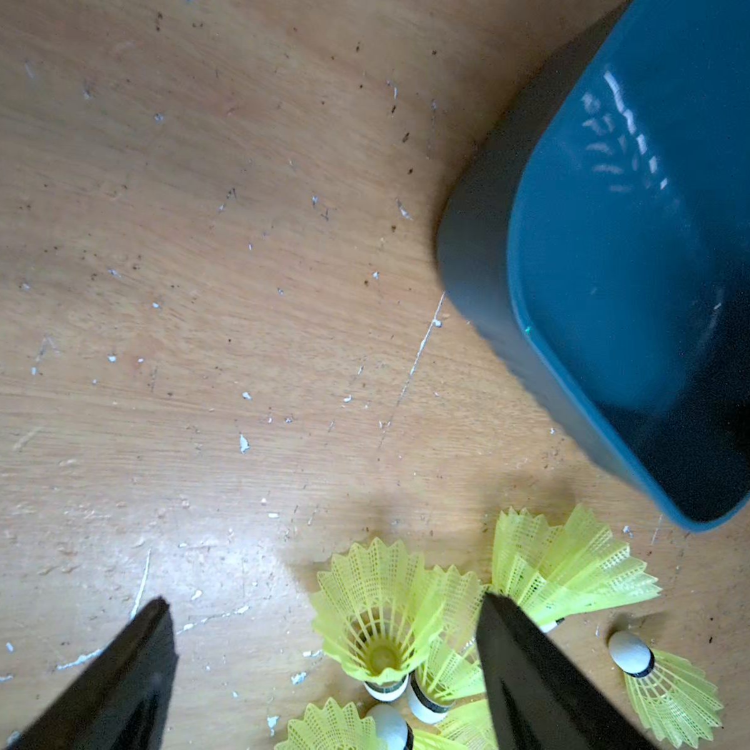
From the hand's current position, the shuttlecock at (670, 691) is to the right.
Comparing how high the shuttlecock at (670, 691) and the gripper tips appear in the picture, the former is lower.
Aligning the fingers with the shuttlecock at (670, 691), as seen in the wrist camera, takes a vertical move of 10.7 inches down.
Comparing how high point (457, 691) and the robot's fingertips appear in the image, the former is lower.
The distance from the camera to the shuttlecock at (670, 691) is 13.1 inches.
